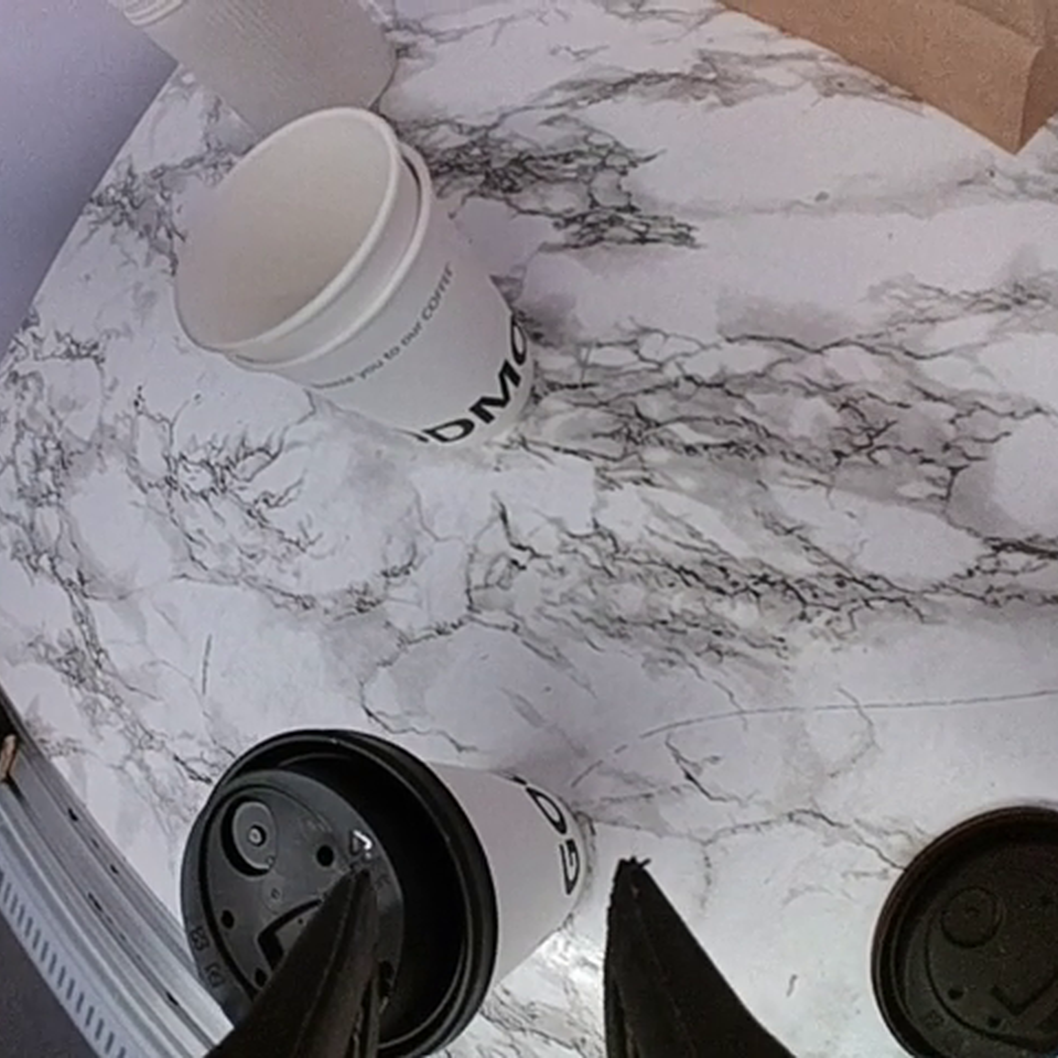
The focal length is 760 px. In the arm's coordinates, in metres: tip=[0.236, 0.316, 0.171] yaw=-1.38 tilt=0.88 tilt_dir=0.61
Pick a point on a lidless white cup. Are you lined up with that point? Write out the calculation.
Lidless white cup: pixel (360, 298)
Going straight down, the gripper lands at: (706, 818)
Error right in the picture ~ -0.058 m
Error up in the picture ~ 0.142 m
Picture right, in the arm's axes = (cos(yaw), sin(yaw)) = (cos(-1.38), sin(-1.38)) = (0.190, -0.982)
Picture up, in the arm's axes = (-sin(yaw), cos(yaw)) = (0.982, 0.190)
Move = error right * picture right + error up * picture up = -0.058 * (0.190, -0.982) + 0.142 * (0.982, 0.190) = (0.128, 0.084) m
Goal = tip + move = (0.236, 0.316) + (0.128, 0.084) = (0.364, 0.400) m
Length of the move = sqrt(0.128**2 + 0.084**2) = 0.153 m
Lined up (within 0.02 m)? 0.153 >= 0.02, so no
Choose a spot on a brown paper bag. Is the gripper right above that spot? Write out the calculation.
Brown paper bag: pixel (997, 65)
Going straight down, the gripper lands at: (706, 818)
Error right in the picture ~ 0.159 m
Error up in the picture ~ 0.242 m
Picture right, in the arm's axes = (cos(yaw), sin(yaw)) = (cos(-1.38), sin(-1.38)) = (0.190, -0.982)
Picture up, in the arm's axes = (-sin(yaw), cos(yaw)) = (0.982, 0.190)
Move = error right * picture right + error up * picture up = 0.159 * (0.190, -0.982) + 0.242 * (0.982, 0.190) = (0.268, -0.110) m
Goal = tip + move = (0.236, 0.316) + (0.268, -0.110) = (0.504, 0.206) m
Length of the move = sqrt(0.268**2 + (-0.110)**2) = 0.290 m
Lined up (within 0.02 m)? 0.290 >= 0.02, so no
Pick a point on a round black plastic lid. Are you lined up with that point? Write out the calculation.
Round black plastic lid: pixel (1008, 931)
Going straight down, the gripper lands at: (706, 818)
Error right in the picture ~ 0.096 m
Error up in the picture ~ -0.043 m
Picture right, in the arm's axes = (cos(yaw), sin(yaw)) = (cos(-1.38), sin(-1.38)) = (0.190, -0.982)
Picture up, in the arm's axes = (-sin(yaw), cos(yaw)) = (0.982, 0.190)
Move = error right * picture right + error up * picture up = 0.096 * (0.190, -0.982) + (-0.043) * (0.982, 0.190) = (-0.024, -0.102) m
Goal = tip + move = (0.236, 0.316) + (-0.024, -0.102) = (0.212, 0.214) m
Length of the move = sqrt((-0.024)**2 + (-0.102)**2) = 0.105 m
Lined up (within 0.02 m)? 0.105 >= 0.02, so no
